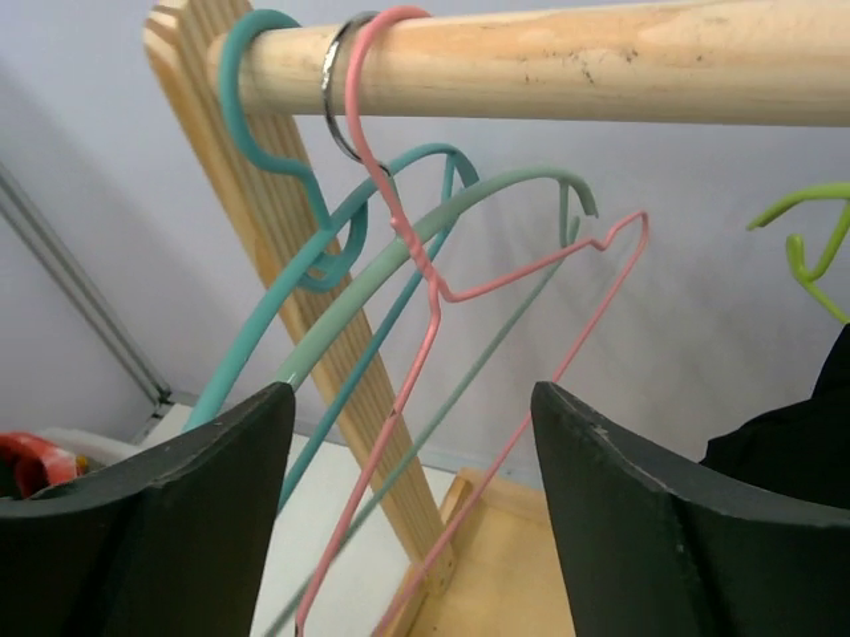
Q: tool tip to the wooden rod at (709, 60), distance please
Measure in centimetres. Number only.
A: 11
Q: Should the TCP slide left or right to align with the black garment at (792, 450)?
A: right
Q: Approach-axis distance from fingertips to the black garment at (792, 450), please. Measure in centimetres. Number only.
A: 4
